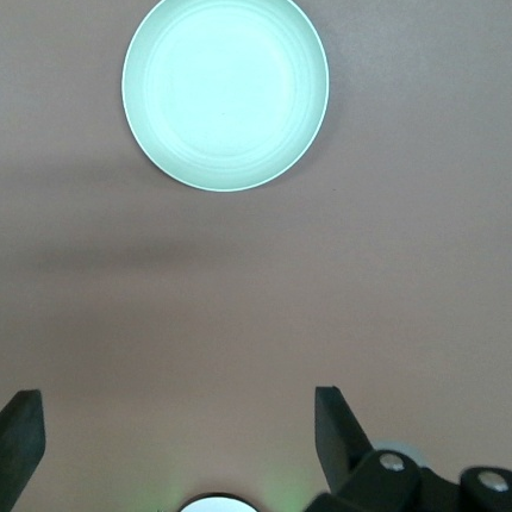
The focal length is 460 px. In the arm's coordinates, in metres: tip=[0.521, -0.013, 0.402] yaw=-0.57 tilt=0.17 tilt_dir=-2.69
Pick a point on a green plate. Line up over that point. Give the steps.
Green plate: at (226, 72)
Spot straight below the gripper: (227, 191)
Offset right in the picture ≈ 0.000 m
Offset up in the picture ≈ 0.137 m
Picture right, in the arm's axes = (cos(yaw), sin(yaw)) = (cos(-0.57), sin(-0.57)) = (0.842, -0.540)
Picture up, in the arm's axes = (-sin(yaw), cos(yaw)) = (0.540, 0.842)
Move = offset right × picture right + offset up × picture up = 0.000 × (0.842, -0.540) + 0.137 × (0.540, 0.842) = (0.074, 0.115) m
New position = tip + move = (0.521, -0.013) + (0.074, 0.115) = (0.595, 0.102) m
Length of the move = √(0.074² + 0.115²) = 0.137 m
Lined up to begin with (within 0.02 m)? 0.137 ≥ 0.02, so no
